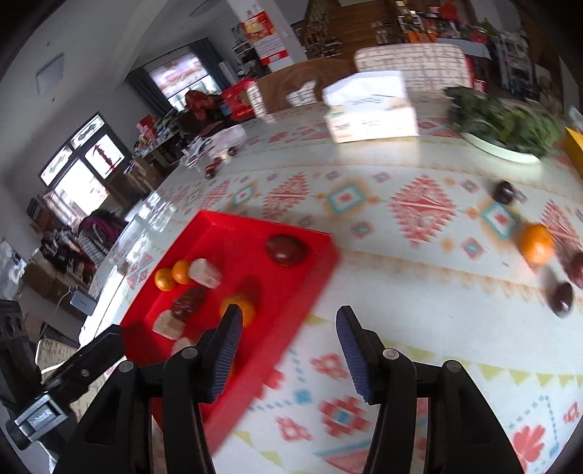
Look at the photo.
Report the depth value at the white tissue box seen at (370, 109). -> 11 in or so.
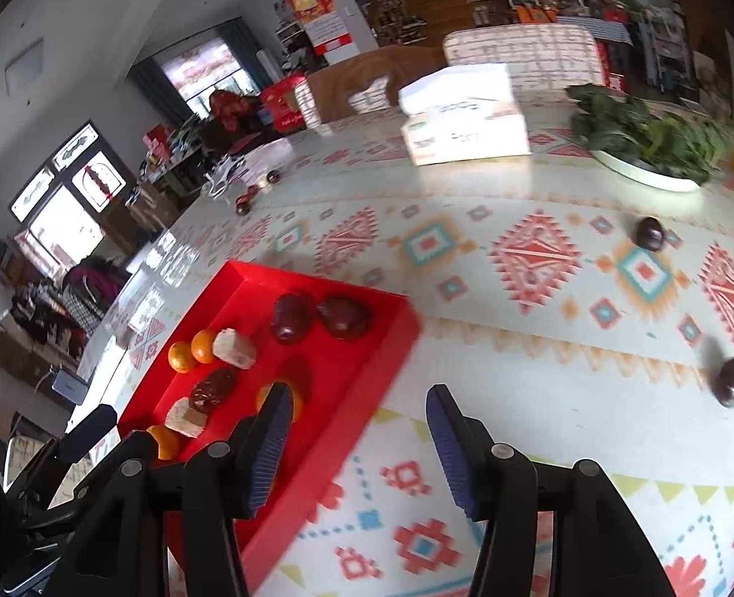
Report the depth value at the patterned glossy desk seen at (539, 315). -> 7 in or so.
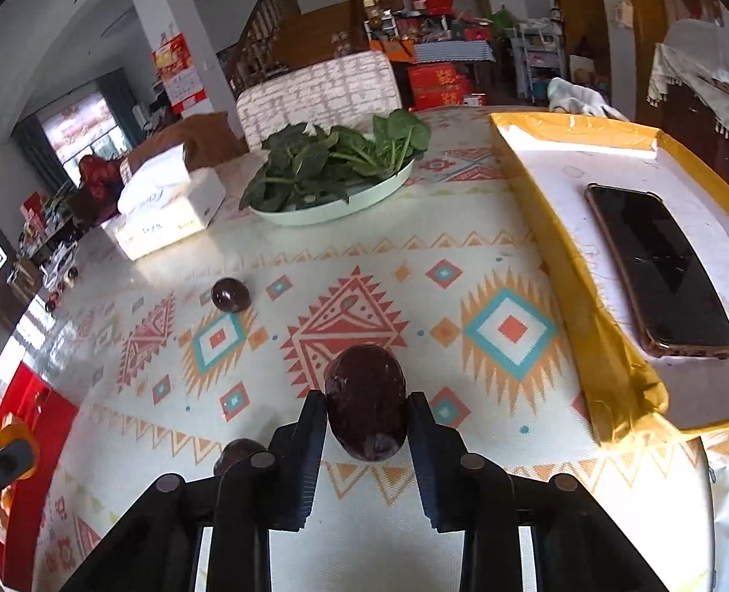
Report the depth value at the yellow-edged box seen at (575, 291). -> 5 in or so.
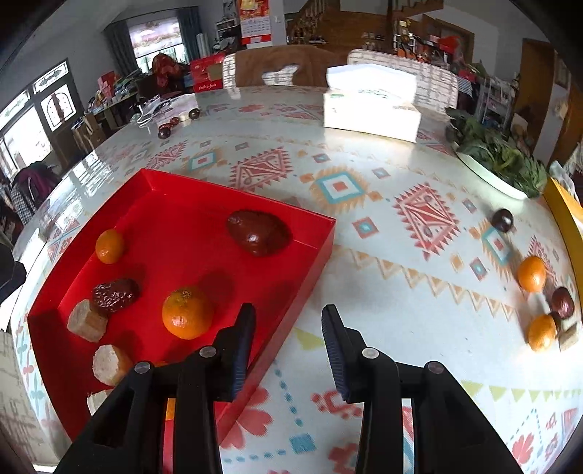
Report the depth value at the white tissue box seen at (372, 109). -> 10 in or so.
